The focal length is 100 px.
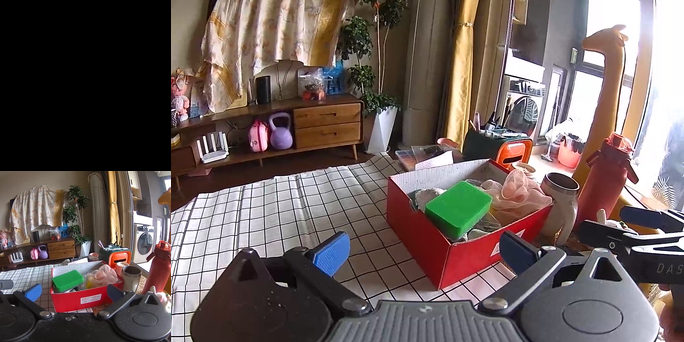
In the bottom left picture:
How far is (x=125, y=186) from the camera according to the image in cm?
130.3

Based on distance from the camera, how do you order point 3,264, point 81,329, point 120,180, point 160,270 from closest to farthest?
point 81,329
point 160,270
point 120,180
point 3,264

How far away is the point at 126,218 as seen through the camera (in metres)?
1.508

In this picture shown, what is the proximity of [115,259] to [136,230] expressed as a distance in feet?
4.510

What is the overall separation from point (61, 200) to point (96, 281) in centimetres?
182.1

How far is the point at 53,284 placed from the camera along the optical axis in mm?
346

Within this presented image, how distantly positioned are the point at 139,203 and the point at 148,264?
141.6 cm

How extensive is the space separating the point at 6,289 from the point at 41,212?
6.091 ft

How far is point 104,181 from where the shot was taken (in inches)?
55.75

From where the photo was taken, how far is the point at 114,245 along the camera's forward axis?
0.661m

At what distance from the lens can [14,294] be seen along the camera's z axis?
75 mm

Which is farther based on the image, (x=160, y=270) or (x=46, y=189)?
(x=46, y=189)

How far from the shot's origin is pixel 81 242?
1.769m

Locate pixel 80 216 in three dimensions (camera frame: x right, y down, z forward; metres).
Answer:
(-0.073, -0.754, 1.799)

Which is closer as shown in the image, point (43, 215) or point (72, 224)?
point (43, 215)

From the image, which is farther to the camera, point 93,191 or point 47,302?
point 93,191

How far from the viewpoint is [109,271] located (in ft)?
1.268

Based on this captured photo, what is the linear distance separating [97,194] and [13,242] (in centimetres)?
187.1

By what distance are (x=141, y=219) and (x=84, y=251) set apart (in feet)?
4.279

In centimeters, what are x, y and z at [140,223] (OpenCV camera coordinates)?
(104.3, -62.8, 162.8)

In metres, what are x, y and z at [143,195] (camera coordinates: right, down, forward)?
(1.390, -1.431, 1.748)

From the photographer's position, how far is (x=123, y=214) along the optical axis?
4.890ft

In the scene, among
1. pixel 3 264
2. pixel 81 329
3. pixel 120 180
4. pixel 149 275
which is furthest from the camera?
pixel 3 264
